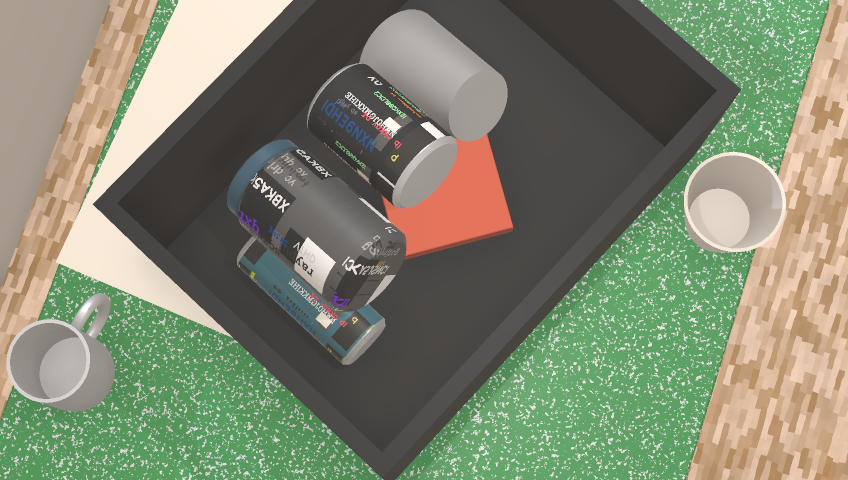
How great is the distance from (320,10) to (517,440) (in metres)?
0.412

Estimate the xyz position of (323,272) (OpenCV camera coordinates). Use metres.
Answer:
(-0.080, 0.026, 1.290)

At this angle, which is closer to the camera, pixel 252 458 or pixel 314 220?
pixel 314 220

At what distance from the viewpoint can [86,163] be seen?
2.352 metres

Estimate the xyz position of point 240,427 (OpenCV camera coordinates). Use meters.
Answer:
(-0.160, 0.163, 1.404)

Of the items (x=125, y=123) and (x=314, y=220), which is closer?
(x=314, y=220)

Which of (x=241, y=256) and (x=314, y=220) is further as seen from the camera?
(x=241, y=256)

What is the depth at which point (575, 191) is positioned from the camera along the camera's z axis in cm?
143.7

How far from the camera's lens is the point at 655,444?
1.401 m

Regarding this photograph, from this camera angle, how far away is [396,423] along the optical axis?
55.17 inches

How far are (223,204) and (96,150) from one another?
38.26 inches

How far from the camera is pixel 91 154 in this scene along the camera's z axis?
2.354 meters

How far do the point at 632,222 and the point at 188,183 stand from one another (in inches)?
15.52

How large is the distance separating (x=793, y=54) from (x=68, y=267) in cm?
67.9

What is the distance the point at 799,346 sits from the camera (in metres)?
2.301

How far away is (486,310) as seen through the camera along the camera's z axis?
4.654 feet

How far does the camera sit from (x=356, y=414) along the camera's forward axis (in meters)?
1.403
